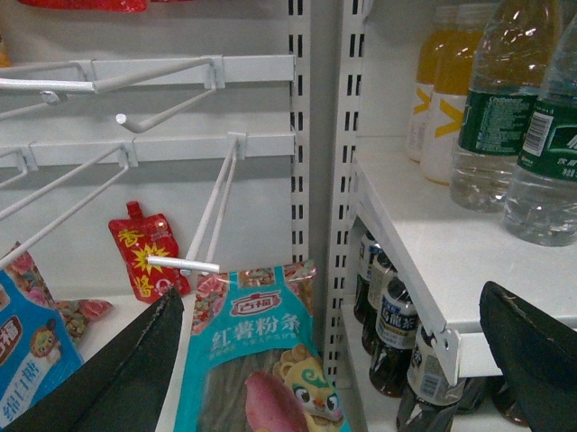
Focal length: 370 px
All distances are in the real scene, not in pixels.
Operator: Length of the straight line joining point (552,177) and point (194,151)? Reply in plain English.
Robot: Approximately 15.7 inches.
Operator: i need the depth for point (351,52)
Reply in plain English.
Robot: Depth: 18.8 inches.
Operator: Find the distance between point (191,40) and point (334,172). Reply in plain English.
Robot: It's about 10.4 inches.
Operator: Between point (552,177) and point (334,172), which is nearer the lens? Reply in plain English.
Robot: That's point (552,177).
